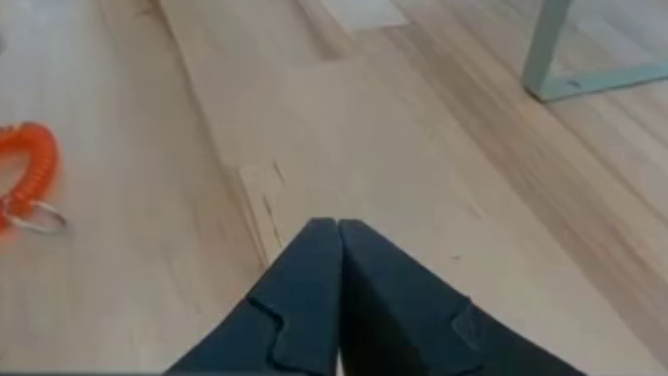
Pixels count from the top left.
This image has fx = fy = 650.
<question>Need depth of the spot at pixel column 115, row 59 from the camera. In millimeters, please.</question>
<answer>It's roughly 321 millimeters from the lens.</answer>
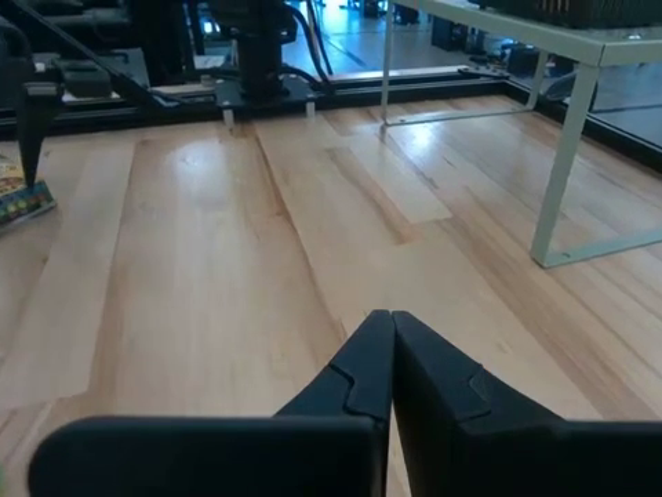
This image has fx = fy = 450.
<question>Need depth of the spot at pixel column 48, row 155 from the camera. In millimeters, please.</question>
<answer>It's roughly 499 millimeters from the lens.</answer>
